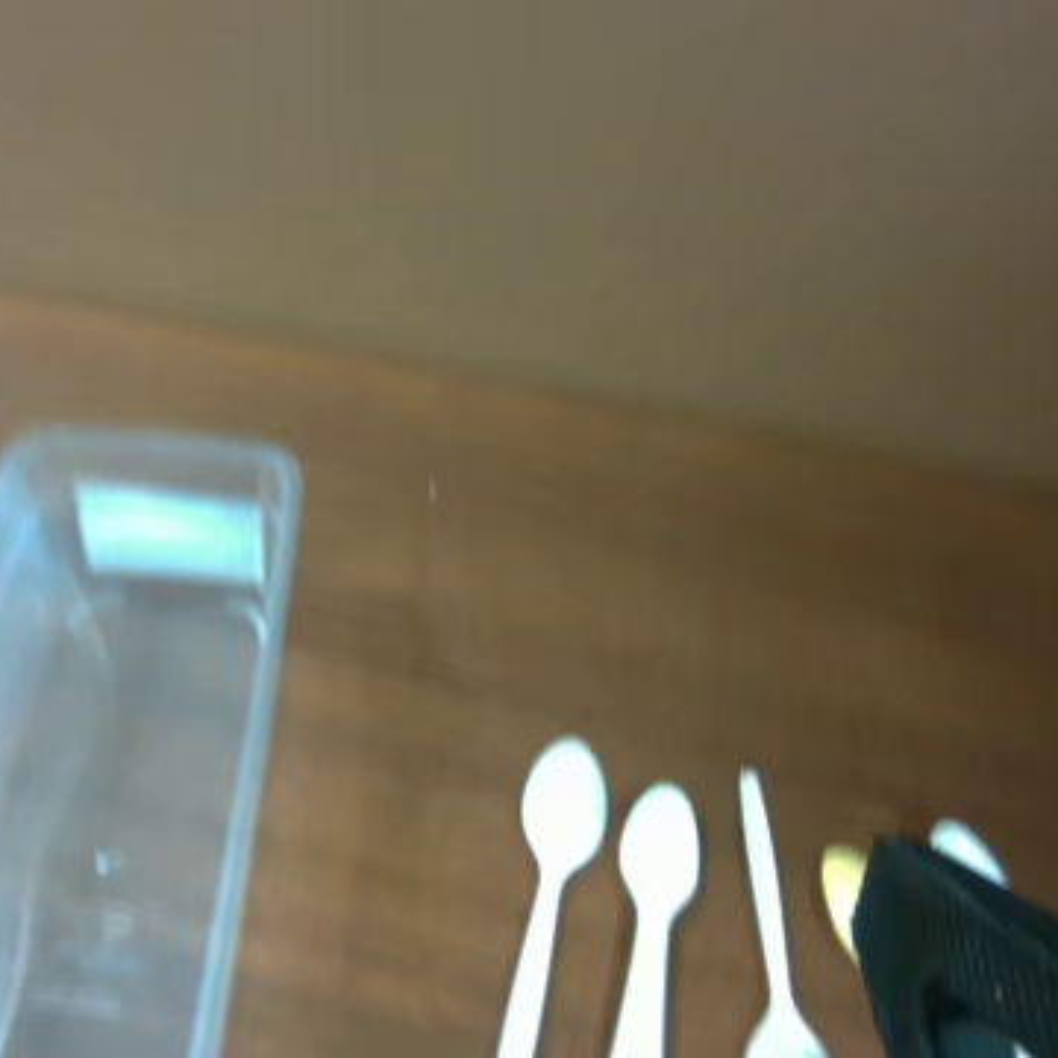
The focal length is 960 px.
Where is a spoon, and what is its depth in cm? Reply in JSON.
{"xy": [562, 803], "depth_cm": 43.2}
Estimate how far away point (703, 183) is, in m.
0.499
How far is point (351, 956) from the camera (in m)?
0.383
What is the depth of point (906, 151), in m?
0.465
